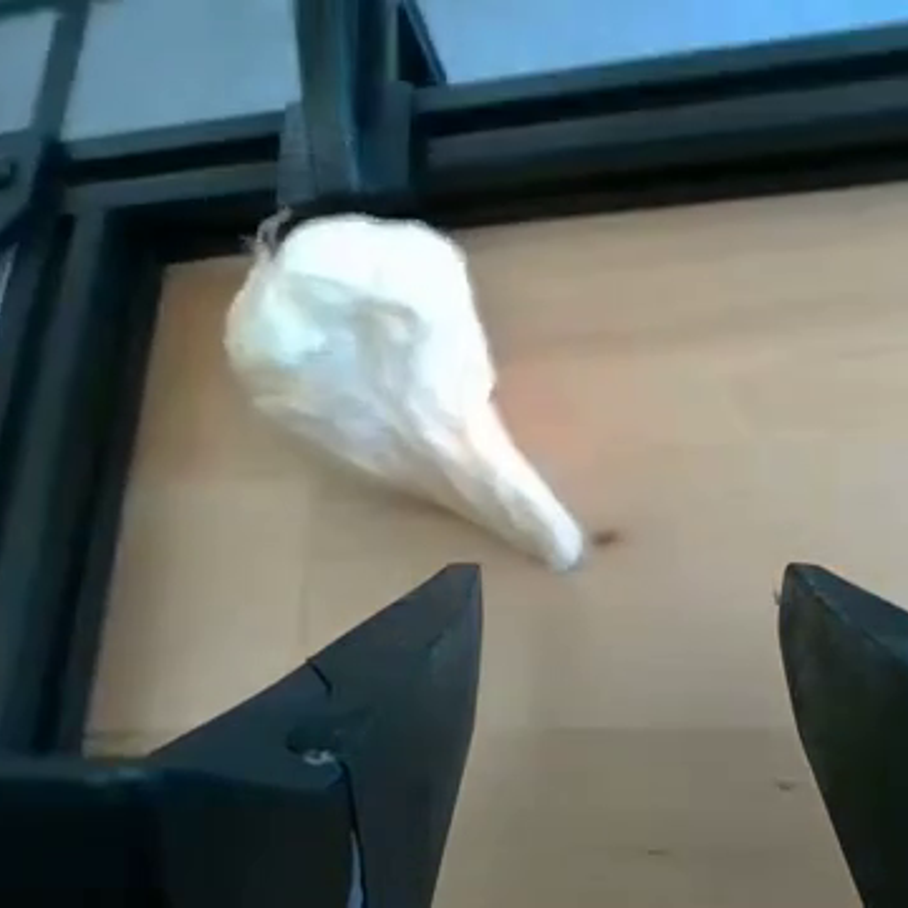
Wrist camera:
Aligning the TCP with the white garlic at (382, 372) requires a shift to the left.
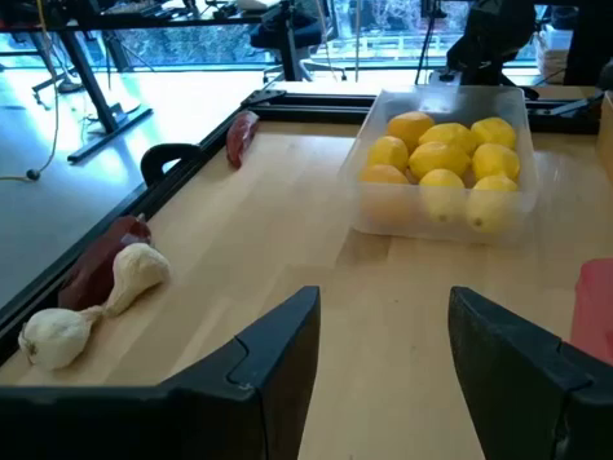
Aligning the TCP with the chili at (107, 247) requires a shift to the left.
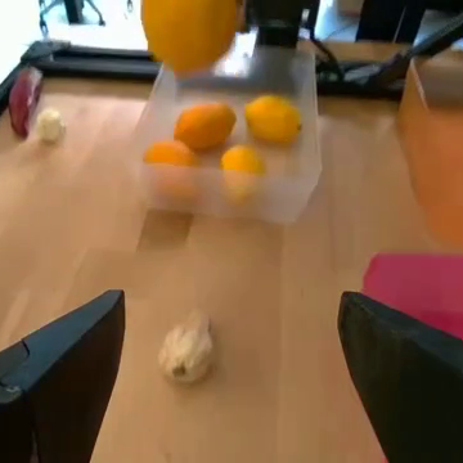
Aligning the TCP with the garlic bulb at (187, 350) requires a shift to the left.
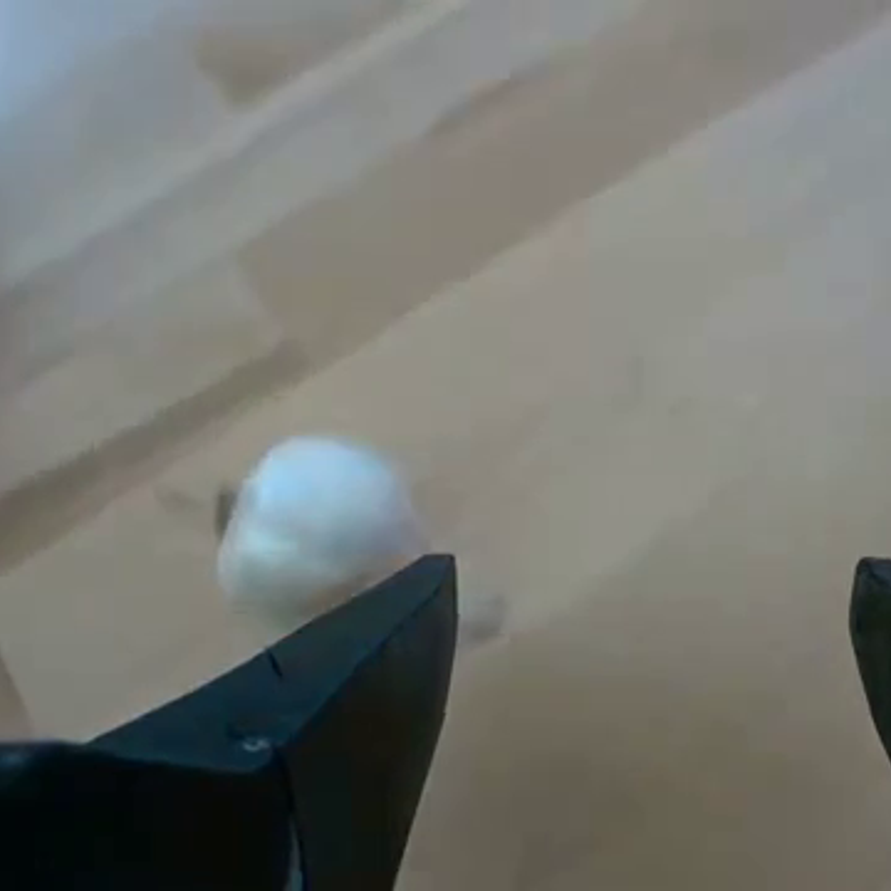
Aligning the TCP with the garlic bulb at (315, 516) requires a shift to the left.
